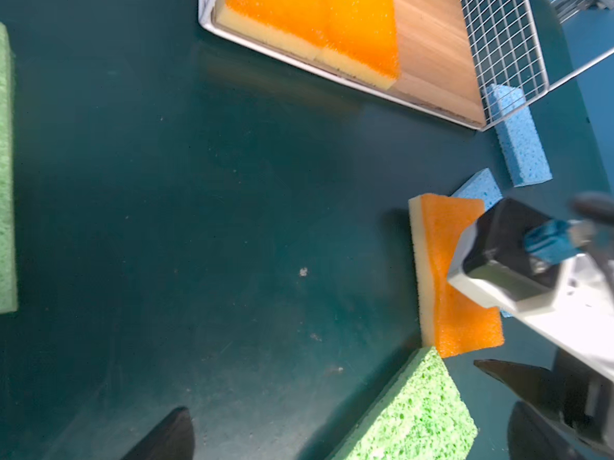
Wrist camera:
If someone at the camera is told to take the leftmost of the two, which do they pick, the orange sponge seen at (x=269, y=6) or the blue sponge seen at (x=526, y=160)?
the orange sponge
Which side edge of the image, right or left, would the blue sponge seen at (x=526, y=160) reach if pushed sideways along the longest route out?
left
If the camera were focused on the blue sponge seen at (x=526, y=160), would switching to the orange sponge seen at (x=269, y=6) mean focusing nearer?
yes
Someone ordered these by distance from the lens, farthest first: the orange sponge seen at (x=269, y=6), then the blue sponge seen at (x=526, y=160). Is that wrong or correct?
wrong
With y measured downward from the top of the image, whose center has the lower y number, the orange sponge seen at (x=269, y=6) or the blue sponge seen at (x=526, y=160)?
the orange sponge
